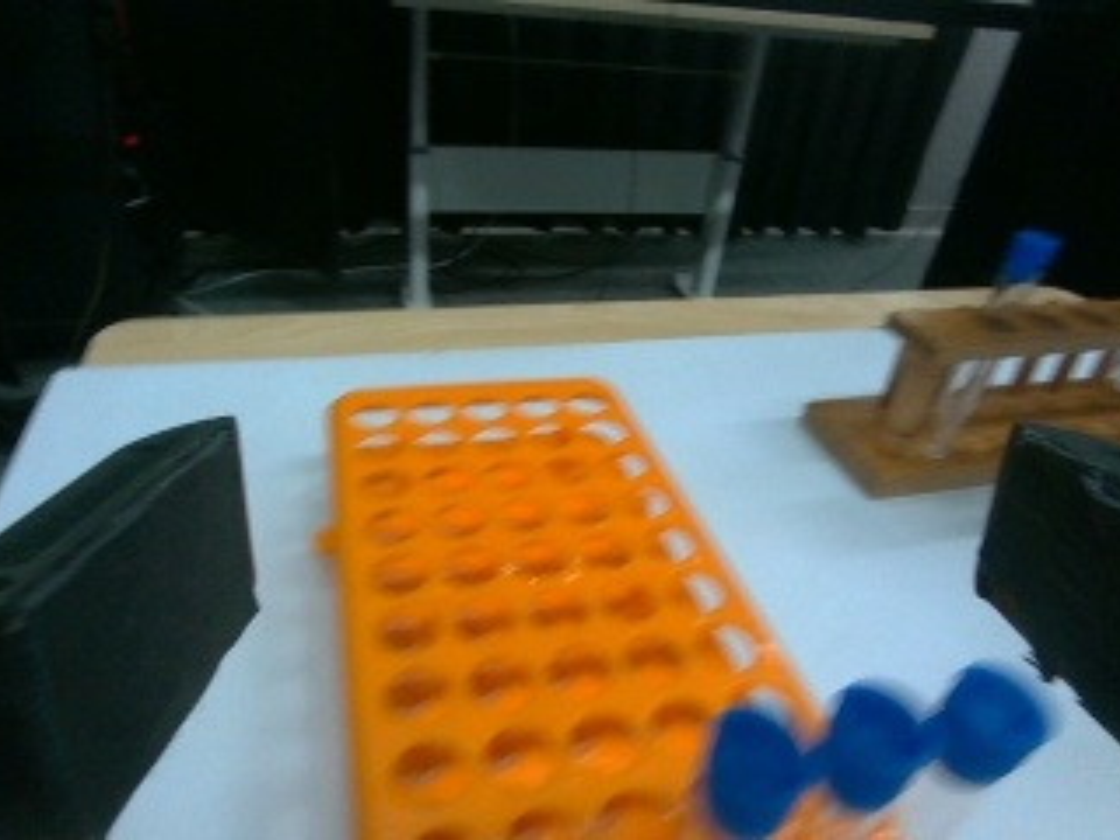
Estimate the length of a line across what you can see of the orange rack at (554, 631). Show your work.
True span ~ 12.3 cm
Edge pixels: (345, 623), (747, 600)
Apparent span = sqrt((747 - 345)**2 + (623 - 600)**2) = 403 px
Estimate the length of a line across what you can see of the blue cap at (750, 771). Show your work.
True span ~ 1.4 cm
Edge pixels: (708, 771), (803, 771)
Apparent span = 803 - 708 = 95 px
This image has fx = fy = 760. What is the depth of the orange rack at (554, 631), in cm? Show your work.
Depth = focal length * true span / apparent span = 760 * 12.3 / 403 = 23.2 cm
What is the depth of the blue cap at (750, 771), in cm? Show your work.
Depth = focal length * true span / apparent span = 760 * 1.4 / 95 = 11.2 cm
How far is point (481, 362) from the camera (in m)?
0.446
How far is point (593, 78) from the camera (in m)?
2.015
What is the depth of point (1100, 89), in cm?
125.0
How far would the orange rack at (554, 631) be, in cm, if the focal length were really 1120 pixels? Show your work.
Depth = focal length * true span / apparent span = 1120 * 12.3 / 403 = 34.2 cm
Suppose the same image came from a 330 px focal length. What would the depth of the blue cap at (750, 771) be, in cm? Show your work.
Depth = focal length * true span / apparent span = 330 * 1.4 / 95 = 4.9 cm
